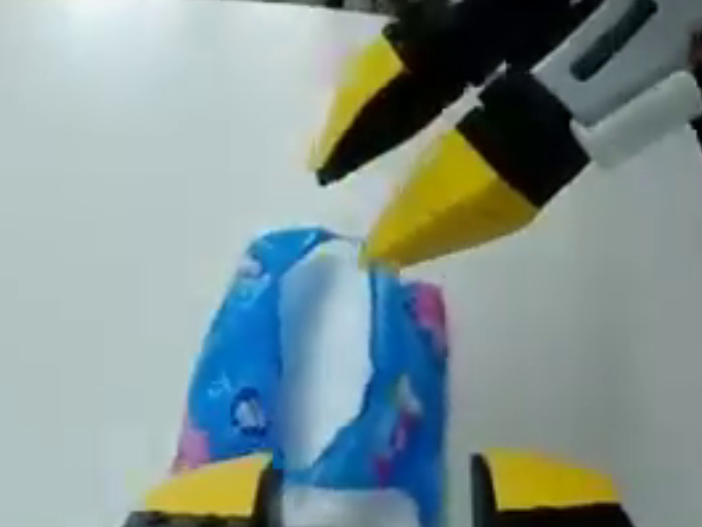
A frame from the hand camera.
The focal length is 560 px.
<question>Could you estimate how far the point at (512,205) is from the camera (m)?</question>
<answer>Roughly 0.129 m from the viewpoint.</answer>
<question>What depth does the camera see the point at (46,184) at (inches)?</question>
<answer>The depth is 13.4 in.</answer>
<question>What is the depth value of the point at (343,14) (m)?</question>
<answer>The point at (343,14) sits about 0.528 m away.</answer>
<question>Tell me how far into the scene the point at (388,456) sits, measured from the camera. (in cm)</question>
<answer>Approximately 19.4 cm.</answer>
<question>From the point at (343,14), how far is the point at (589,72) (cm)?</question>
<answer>That's roughly 47.0 cm.</answer>
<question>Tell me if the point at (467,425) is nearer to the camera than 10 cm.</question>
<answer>Nope.</answer>
